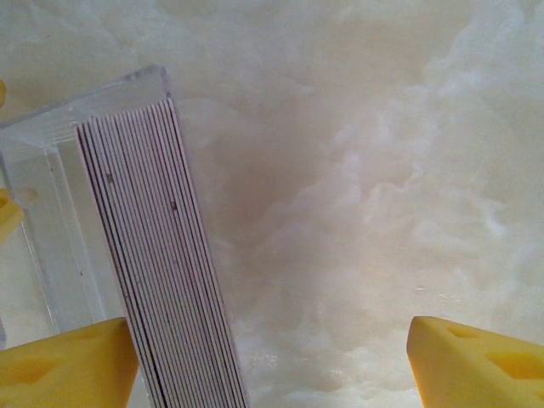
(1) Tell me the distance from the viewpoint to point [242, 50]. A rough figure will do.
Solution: 14 cm
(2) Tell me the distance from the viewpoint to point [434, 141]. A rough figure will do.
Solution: 14 cm
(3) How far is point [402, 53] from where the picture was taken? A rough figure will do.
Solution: 14 cm
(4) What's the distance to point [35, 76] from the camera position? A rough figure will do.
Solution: 16 cm
